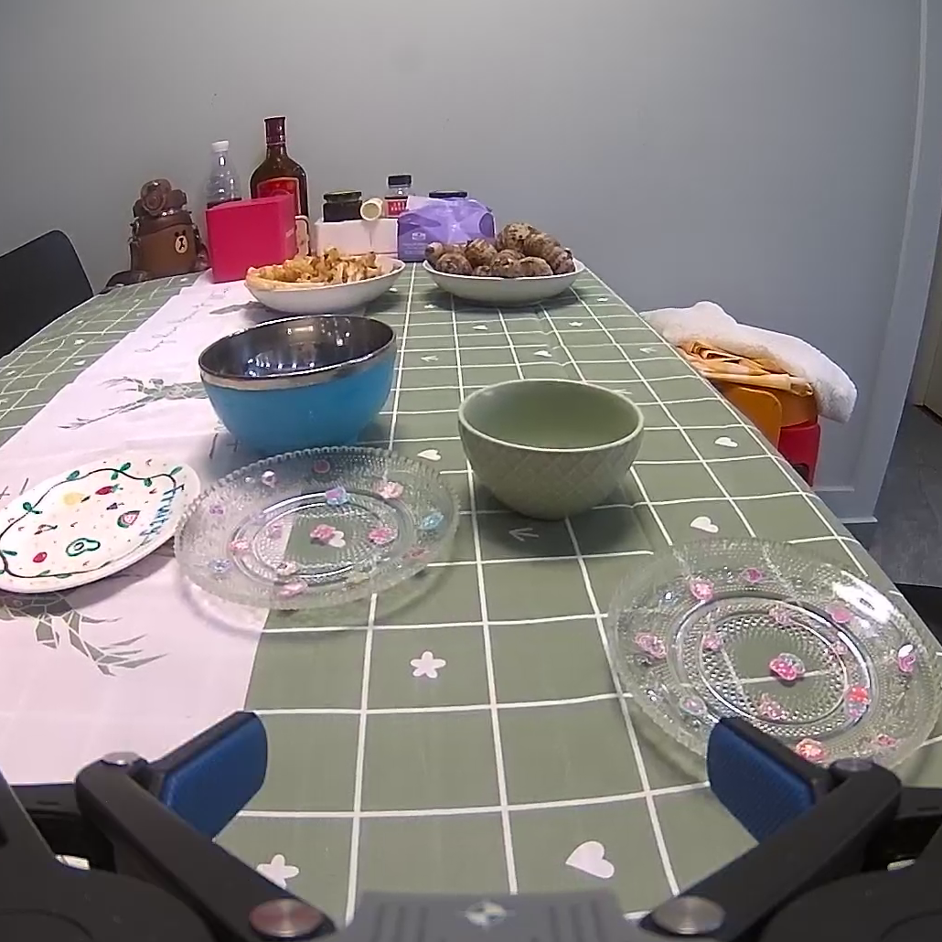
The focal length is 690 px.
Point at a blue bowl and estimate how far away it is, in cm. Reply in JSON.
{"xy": [289, 384], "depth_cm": 36.1}
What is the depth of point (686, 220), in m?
1.142
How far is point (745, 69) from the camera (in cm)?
97.1
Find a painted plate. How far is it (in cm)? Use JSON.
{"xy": [101, 516], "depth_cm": 36.0}
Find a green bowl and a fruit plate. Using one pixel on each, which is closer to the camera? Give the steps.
Green bowl: at (569, 429), depth ≈ 39.1 cm
Fruit plate: at (772, 636), depth ≈ 28.4 cm
Compare the depths: 28.4 < 39.1
Closer to the camera: fruit plate
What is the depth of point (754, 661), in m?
0.272
